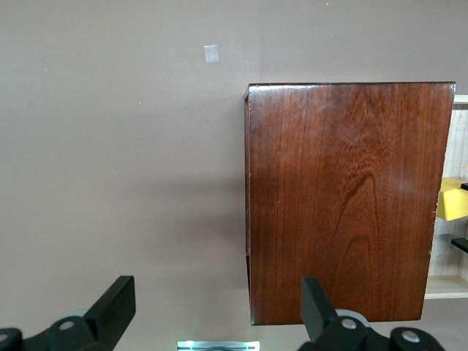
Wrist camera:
- hmm, the block at (451, 199)... left of my hand or right?
- right
- Advance the TCP 60 centimetres along its approach direction: would it remain short of the block at (451, 199)? Return a boolean.
- false
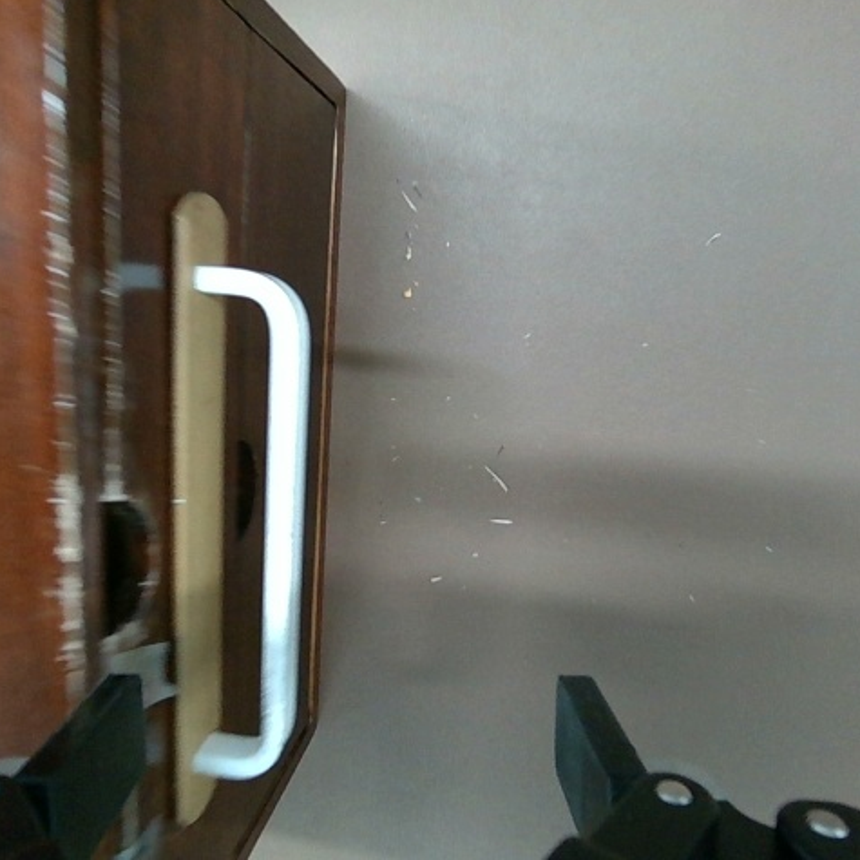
- hmm, the handle at (283, 516)... left of my hand or right?
- left
- Advance the TCP 7 centimetres along its approach direction: would it remain short of the handle at (283, 516)? Return a boolean.
- false
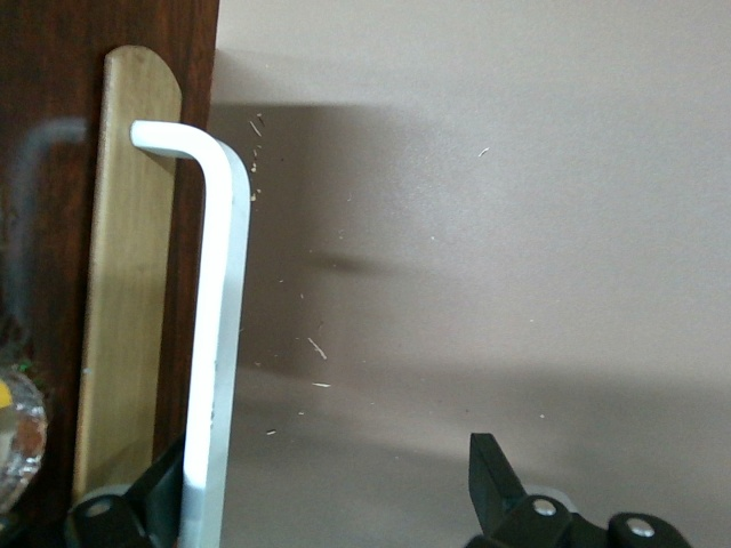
- hmm, the handle at (217, 343)... left of my hand or right?
- left
